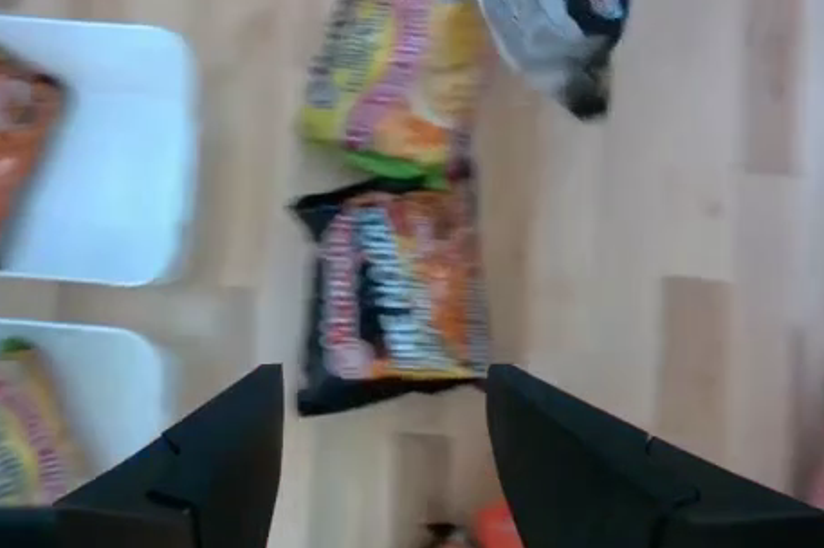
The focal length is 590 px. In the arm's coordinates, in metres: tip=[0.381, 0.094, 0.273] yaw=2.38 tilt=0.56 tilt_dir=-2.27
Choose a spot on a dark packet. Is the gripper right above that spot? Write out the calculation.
Dark packet: at (393, 303)
Going straight down, the gripper lands at: (368, 411)
Offset right in the picture: about 0.016 m
Offset up in the picture: about 0.060 m
Picture right, in the arm's axes = (cos(yaw), sin(yaw)) = (cos(2.38), sin(2.38)) = (-0.724, 0.690)
Picture up, in the arm's axes = (-sin(yaw), cos(yaw)) = (-0.690, -0.724)
Move = offset right * picture right + offset up * picture up = 0.016 * (-0.724, 0.690) + 0.060 * (-0.690, -0.724) = (-0.053, -0.032) m
Goal = tip + move = (0.381, 0.094) + (-0.053, -0.032) = (0.328, 0.062) m
Distance to move = sqrt((-0.053)^2 + (-0.032)^2) = 0.062 m
Lined up (within 0.02 m)? 0.062 >= 0.02, so no
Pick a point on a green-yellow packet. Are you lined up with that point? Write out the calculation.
Green-yellow packet: at (384, 71)
Going straight down, the gripper lands at: (368, 411)
Offset right in the picture: about 0.013 m
Offset up in the picture: about 0.206 m
Picture right, in the arm's axes = (cos(yaw), sin(yaw)) = (cos(2.38), sin(2.38)) = (-0.724, 0.690)
Picture up, in the arm's axes = (-sin(yaw), cos(yaw)) = (-0.690, -0.724)
Move = offset right * picture right + offset up * picture up = 0.013 * (-0.724, 0.690) + 0.206 * (-0.690, -0.724) = (-0.152, -0.140) m
Goal = tip + move = (0.381, 0.094) + (-0.152, -0.140) = (0.229, -0.046) m
Distance to move = sqrt((-0.152)^2 + (-0.140)^2) = 0.207 m
Lined up (within 0.02 m)? 0.207 >= 0.02, so no
